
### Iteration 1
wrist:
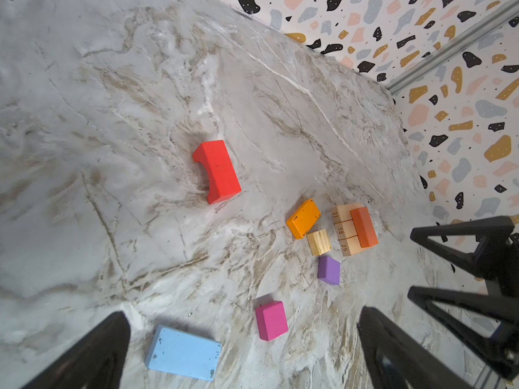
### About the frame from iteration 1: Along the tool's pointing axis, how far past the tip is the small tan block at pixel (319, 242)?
8.1 inches


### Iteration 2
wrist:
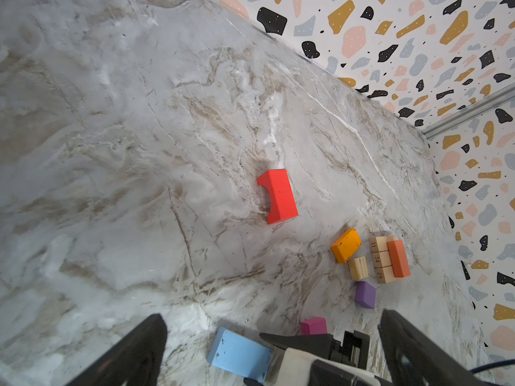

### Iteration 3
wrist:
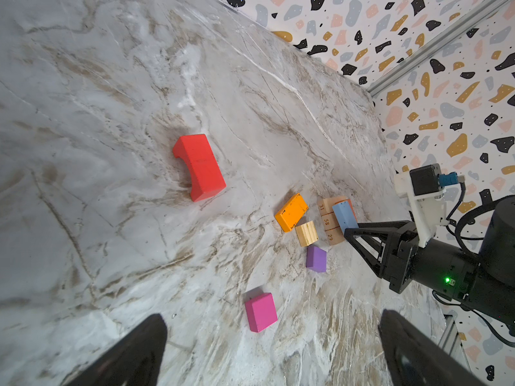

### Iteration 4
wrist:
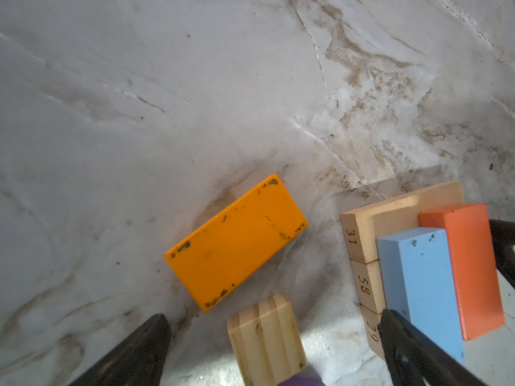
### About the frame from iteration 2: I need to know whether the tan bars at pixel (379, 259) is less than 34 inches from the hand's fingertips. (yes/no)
yes

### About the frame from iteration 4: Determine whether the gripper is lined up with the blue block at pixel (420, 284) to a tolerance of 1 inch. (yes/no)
no


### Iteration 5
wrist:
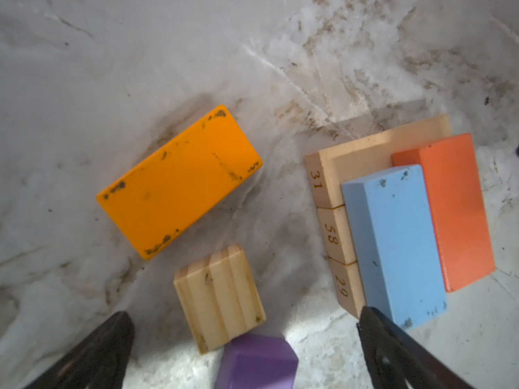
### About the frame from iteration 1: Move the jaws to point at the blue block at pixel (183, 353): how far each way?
left 2.1 inches / down 4.7 inches

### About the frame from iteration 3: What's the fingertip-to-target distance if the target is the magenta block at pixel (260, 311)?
6.5 inches

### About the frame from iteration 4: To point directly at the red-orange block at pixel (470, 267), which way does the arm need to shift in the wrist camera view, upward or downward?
up

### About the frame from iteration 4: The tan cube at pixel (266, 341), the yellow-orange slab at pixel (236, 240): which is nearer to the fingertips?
the tan cube

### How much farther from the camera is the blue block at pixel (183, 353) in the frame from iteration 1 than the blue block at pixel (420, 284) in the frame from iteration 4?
4.0 inches

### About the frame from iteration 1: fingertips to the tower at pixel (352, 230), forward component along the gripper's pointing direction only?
10.0 inches

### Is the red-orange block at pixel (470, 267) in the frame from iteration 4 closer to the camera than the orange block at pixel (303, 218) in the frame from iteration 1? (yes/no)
yes

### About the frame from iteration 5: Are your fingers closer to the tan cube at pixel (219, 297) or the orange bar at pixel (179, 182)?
the tan cube

